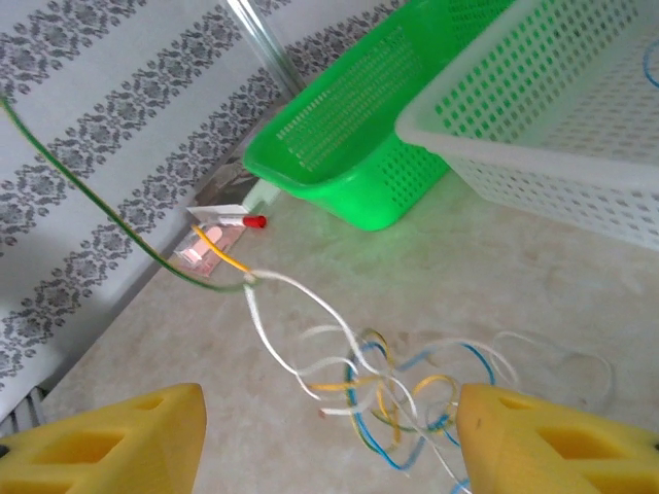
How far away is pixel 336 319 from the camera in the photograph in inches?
14.77

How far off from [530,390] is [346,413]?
0.130 metres

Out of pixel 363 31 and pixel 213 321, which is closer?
pixel 213 321

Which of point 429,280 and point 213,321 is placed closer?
point 429,280

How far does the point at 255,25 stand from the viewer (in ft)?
2.579

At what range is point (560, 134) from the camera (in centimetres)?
36.6

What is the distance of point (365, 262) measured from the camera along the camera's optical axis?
406 millimetres

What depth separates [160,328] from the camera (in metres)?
0.543

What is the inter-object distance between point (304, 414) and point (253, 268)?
0.762ft

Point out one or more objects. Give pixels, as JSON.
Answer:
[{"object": "yellow-green cable", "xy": [105, 209]}]

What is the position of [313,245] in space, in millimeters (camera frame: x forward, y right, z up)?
(475, -19, 7)

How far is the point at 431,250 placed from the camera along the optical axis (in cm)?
36.8

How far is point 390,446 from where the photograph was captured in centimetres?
26.9

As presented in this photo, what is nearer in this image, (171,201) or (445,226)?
(445,226)

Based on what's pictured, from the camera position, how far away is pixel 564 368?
24.2 cm

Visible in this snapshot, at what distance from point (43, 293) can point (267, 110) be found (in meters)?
0.532

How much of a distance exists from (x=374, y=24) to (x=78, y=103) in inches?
19.22

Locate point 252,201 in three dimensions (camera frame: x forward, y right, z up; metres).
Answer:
(0.584, -0.111, 0.072)
